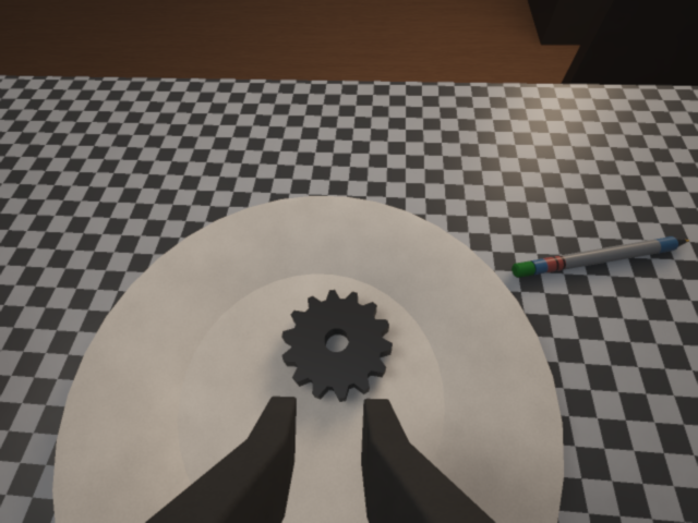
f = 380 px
The Euclidean distance from the gear @ (346, 362) to point (48, 240) measures 21.0 cm.
The distance of the plate @ (226, 363) from the pen @ (597, 256) is about 21.1 cm.
The z-distance from the camera to the gear @ (346, 362) is 18.1 cm.
